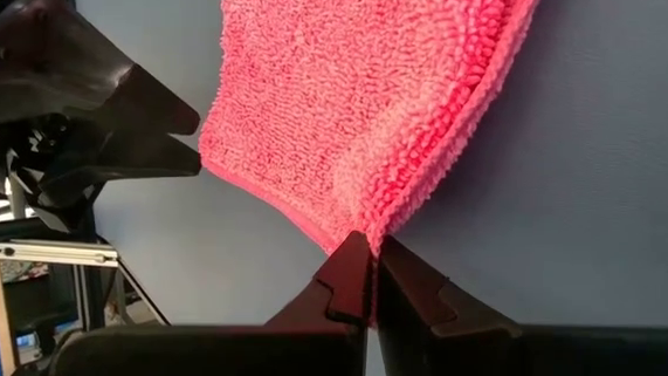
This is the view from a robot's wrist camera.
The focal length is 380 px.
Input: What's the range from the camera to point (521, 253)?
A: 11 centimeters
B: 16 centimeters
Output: A: 11 centimeters
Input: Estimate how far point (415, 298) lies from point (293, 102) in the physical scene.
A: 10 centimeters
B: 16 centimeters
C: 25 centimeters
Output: A: 10 centimeters
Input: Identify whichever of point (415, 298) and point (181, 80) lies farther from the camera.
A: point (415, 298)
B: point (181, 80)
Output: B: point (181, 80)
